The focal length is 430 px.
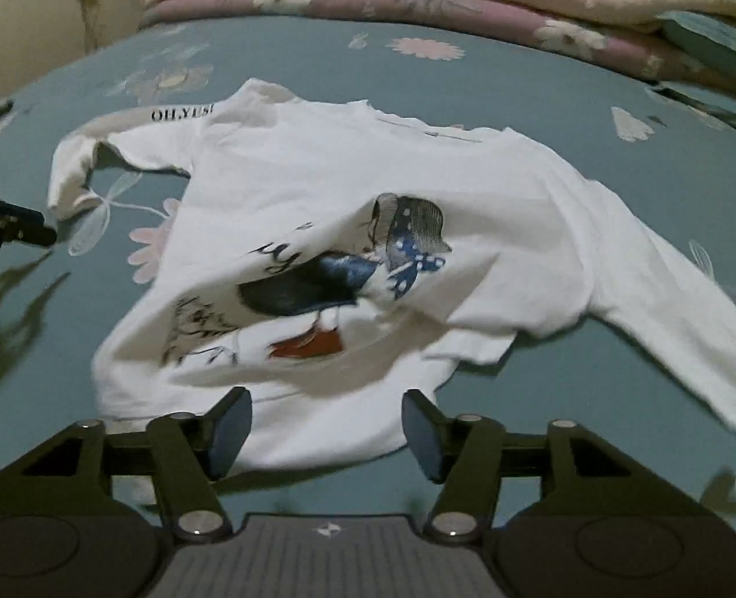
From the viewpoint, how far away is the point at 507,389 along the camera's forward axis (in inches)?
9.78

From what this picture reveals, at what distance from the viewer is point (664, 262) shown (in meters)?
0.312

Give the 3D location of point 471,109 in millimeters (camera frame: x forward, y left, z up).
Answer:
(514, -138, 244)

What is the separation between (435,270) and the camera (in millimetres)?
247

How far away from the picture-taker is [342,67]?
0.628m

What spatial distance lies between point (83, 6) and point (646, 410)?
7.435ft

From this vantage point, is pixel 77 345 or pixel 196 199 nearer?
pixel 77 345

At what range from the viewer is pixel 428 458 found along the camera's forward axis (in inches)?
4.09

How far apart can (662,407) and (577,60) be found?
83.5 cm

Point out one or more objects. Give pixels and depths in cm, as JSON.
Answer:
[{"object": "white shirt", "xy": [344, 179], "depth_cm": 38.4}, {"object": "bed", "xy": [546, 93], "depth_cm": 58.5}]

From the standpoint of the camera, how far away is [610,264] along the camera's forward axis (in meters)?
0.309

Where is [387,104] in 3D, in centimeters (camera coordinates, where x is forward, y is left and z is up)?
(52.0, -2.9, 25.2)

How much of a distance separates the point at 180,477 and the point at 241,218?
0.299 metres

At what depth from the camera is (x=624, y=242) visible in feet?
1.062

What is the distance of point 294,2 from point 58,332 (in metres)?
1.081

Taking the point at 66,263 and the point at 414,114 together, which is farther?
the point at 414,114

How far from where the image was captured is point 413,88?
563 millimetres

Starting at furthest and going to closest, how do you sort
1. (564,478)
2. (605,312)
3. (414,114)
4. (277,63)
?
(277,63), (414,114), (605,312), (564,478)
